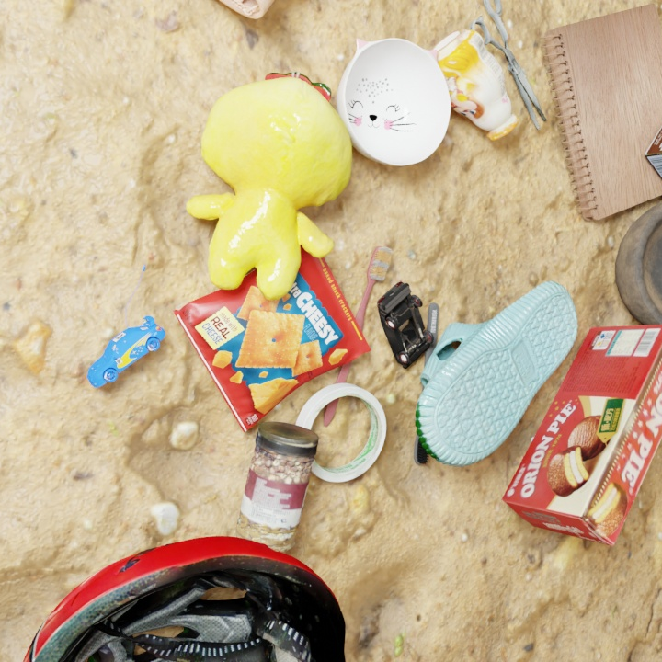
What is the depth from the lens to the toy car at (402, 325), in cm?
82.4
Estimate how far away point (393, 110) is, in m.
0.77
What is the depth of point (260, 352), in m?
0.75
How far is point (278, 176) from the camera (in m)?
0.68
